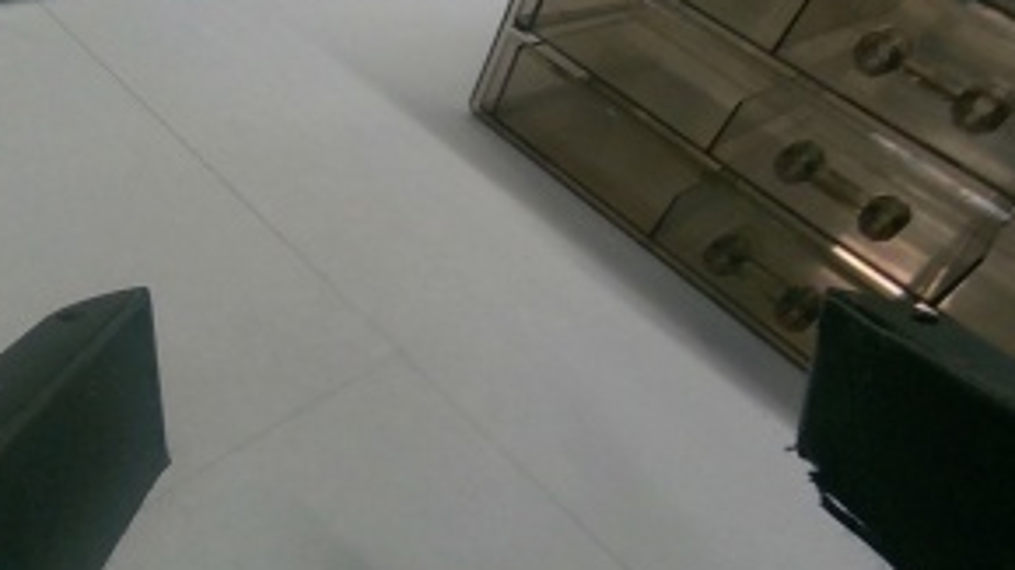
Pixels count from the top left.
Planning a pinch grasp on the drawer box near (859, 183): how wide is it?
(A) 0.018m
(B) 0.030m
(B)
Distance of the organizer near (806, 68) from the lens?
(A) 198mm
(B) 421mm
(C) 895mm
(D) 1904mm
(A)
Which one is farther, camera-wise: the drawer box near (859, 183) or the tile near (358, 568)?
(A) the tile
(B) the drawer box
(B)
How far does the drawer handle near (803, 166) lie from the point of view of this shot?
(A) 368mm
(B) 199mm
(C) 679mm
(B)
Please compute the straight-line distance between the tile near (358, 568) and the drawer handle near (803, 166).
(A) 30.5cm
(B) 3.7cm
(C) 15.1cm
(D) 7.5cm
(C)
